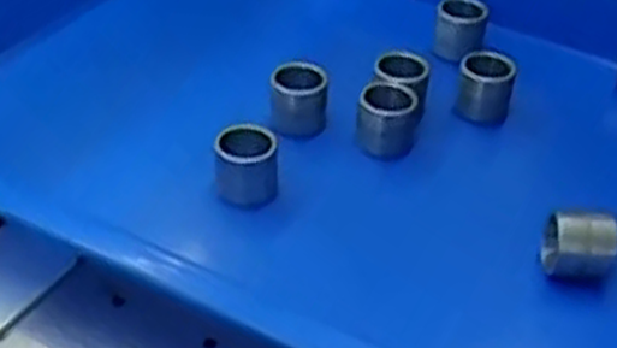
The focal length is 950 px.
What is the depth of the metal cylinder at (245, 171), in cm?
38.2
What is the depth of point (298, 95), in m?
0.412
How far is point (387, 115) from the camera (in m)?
0.406
